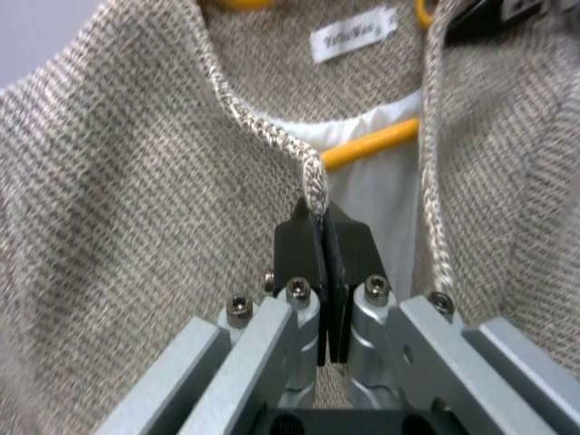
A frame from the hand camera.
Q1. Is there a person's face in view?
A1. No, there isn't.

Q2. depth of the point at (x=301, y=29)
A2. 6.6 inches or so.

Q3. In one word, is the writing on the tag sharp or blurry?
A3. Blurry

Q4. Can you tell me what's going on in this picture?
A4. A metal gripper with black fingertips is at the edge of a beige and brown woven garment, with part of a yellow-orange bar showing in its opening.

